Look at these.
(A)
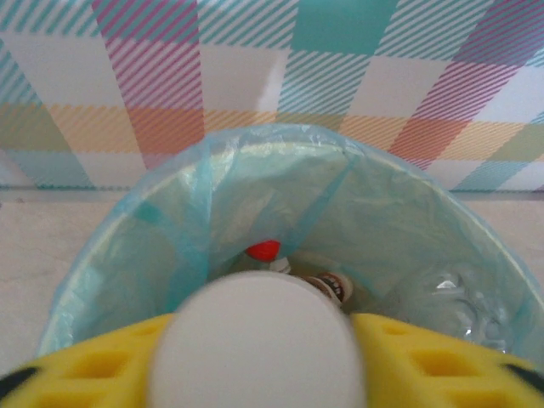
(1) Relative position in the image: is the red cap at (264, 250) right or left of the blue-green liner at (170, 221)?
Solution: right
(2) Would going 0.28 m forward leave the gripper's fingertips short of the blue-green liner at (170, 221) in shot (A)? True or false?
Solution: false
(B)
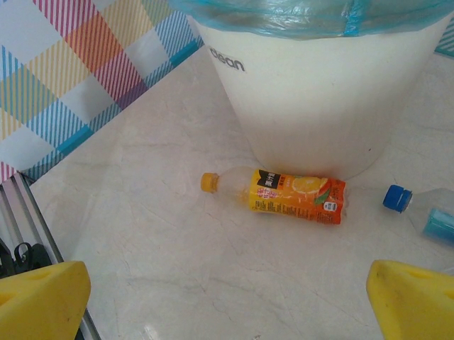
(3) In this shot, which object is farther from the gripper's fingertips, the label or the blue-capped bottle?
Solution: the blue-capped bottle
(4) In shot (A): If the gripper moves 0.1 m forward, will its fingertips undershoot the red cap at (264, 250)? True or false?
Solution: true
